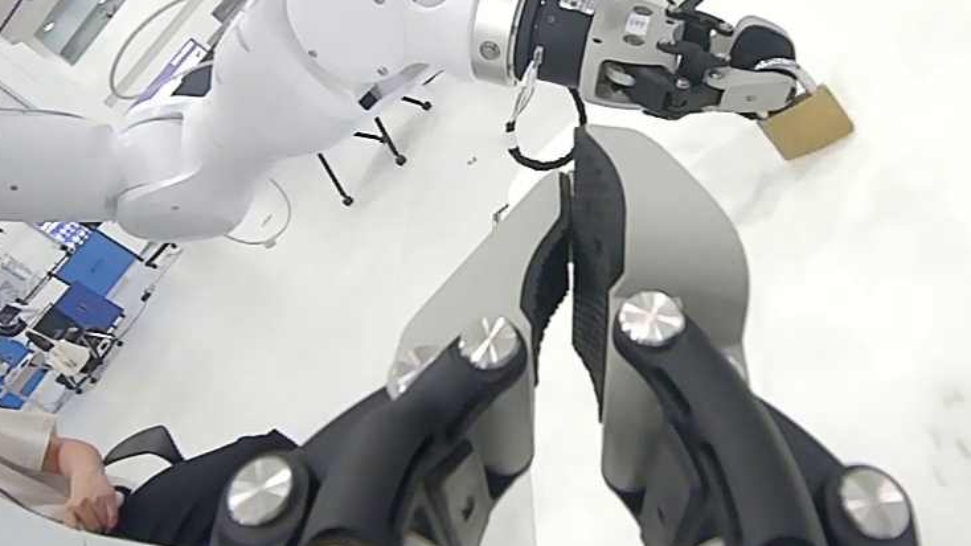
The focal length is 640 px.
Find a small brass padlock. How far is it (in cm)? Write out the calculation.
Location: (815, 120)
Endpoints: (762, 127), (825, 86)
Size in pixels = sqrt((825 - 762)^2 + (127 - 86)^2) = 75 px
True size: about 4.0 cm
Depth = focal length * true size / size in pixels = 640 * 4.0 / 75 = 34.1 cm
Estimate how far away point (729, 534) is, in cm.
6.4
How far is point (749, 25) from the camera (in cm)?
36.4
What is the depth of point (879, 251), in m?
0.29
